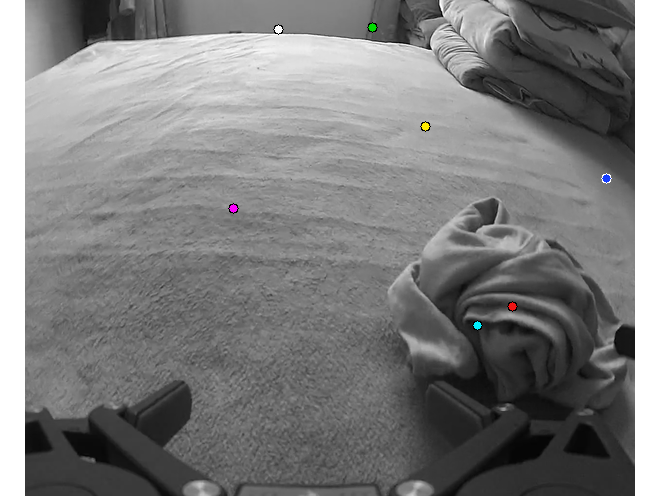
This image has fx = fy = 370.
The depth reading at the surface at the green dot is 215.0 cm.
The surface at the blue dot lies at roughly 53.6 cm from the camera.
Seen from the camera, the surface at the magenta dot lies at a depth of 31.2 cm.
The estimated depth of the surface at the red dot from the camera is 16.7 cm.
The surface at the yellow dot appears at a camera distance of 54.0 cm.
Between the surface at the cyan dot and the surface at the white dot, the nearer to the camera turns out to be the surface at the cyan dot.
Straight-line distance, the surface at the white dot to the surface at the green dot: 63.1 cm.
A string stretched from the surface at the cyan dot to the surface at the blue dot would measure 60.2 cm.
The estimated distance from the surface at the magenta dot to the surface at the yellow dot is 36.3 cm.
